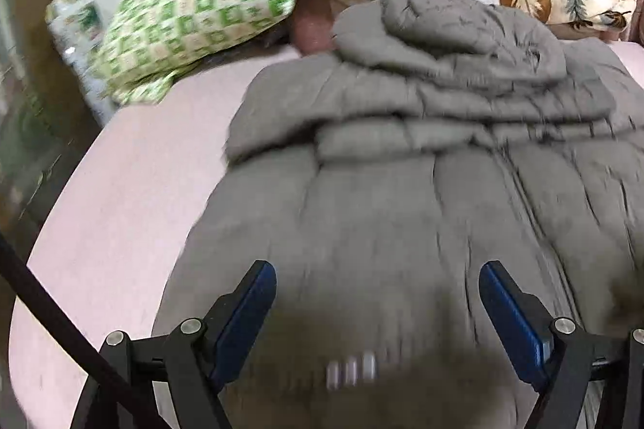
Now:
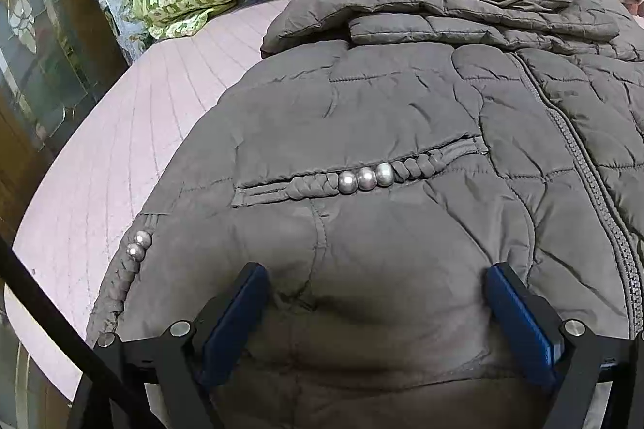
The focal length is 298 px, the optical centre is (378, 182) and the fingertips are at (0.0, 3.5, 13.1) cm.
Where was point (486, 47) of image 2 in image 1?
[472, 155]
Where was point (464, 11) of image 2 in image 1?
[447, 114]
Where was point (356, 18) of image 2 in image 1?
[323, 128]
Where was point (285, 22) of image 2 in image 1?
[246, 130]
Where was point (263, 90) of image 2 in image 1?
[230, 243]
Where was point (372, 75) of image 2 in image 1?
[345, 221]
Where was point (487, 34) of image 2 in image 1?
[473, 138]
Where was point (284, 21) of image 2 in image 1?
[245, 127]
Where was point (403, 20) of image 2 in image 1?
[376, 131]
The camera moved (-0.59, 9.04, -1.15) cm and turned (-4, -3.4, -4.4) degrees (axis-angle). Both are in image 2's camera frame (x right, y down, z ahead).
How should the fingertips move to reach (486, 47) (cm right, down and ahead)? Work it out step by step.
In image 1: (472, 155)
Lens distortion: too large to triangulate
Depth ≈ 23.5 cm
Right of the camera ≈ 9.7 cm
Down from the camera ≈ -12.1 cm
Offset = (right, down, depth) − fingertips = (9.7, -12.1, 23.5) − (0.0, 3.5, 13.1) = (9.7, -15.6, 10.4) cm
Would closing now pinch that exact spot? no
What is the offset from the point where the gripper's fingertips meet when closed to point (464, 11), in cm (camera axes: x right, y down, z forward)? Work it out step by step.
In image 1: (447, 114)
Lens distortion: too large to triangulate
Depth ≈ 23.3 cm
Right of the camera ≈ 7.9 cm
Down from the camera ≈ -15.6 cm
Offset = (right, down, depth) − fingertips = (7.9, -15.6, 23.3) − (0.0, 3.5, 13.1) = (7.9, -19.1, 10.2) cm
Would closing now pinch that exact spot? no
